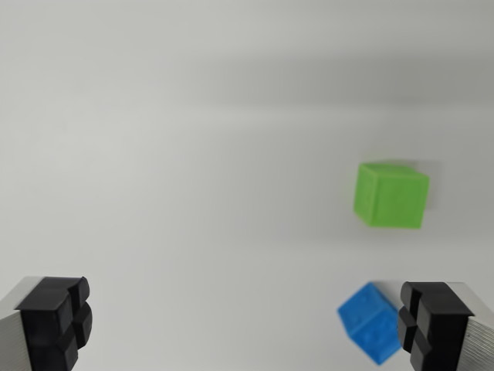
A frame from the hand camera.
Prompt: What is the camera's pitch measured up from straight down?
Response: Approx. 13 deg

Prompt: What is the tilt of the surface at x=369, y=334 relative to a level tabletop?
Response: Approx. 0 deg

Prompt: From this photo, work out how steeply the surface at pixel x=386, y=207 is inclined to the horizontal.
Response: Approx. 1 deg

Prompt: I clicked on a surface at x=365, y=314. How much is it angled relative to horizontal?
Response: Approx. 87 deg

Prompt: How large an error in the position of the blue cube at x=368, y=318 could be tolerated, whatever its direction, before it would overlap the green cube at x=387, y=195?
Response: Approx. 8.3 centimetres

